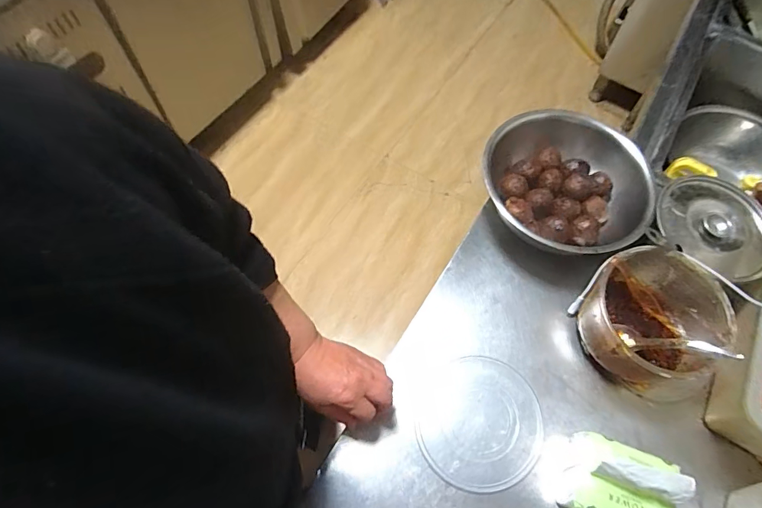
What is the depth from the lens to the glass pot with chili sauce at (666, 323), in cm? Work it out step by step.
Edge pixels: (595, 273), (707, 385)
Actual span parallel to the image plane ≈ 21.9 cm
Span in the image = √((707 - 595)² + (385 - 273)²) = 158 px
Focal length ≈ 430 px
Depth = focal length · actual span / span in the image = 430 · 21.9 / 158 = 59.6 cm
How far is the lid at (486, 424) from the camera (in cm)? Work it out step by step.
Edge pixels: (478, 355), (478, 494)
Actual span parallel to the image plane ≈ 18.2 cm
Span in the image = 494 - 355 = 139 px
Depth = focal length · actual span / span in the image = 430 · 18.2 / 139 = 56.3 cm
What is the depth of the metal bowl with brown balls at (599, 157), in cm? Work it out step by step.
Edge pixels: (483, 181), (654, 181)
Actual span parallel to the image plane ≈ 27.1 cm
Span in the image = 654 - 483 = 171 px
Depth = focal length · actual span / span in the image = 430 · 27.1 / 171 = 68.1 cm
